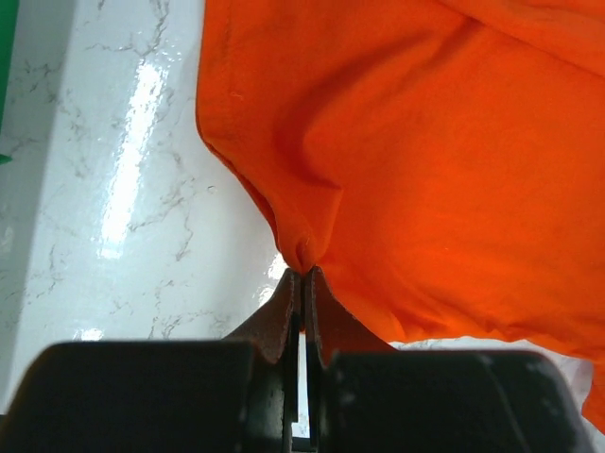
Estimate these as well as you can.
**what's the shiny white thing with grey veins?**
a marble-look surface

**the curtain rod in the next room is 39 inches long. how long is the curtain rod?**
39 inches

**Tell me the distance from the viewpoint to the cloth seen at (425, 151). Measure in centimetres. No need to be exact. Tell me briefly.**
It's 23cm away.

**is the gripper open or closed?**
it's closed, with its tips together.

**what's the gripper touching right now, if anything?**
it's pinching the edge of an orange cloth at its tips.

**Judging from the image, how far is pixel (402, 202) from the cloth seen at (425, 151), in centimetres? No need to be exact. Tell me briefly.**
It comes to 4cm.

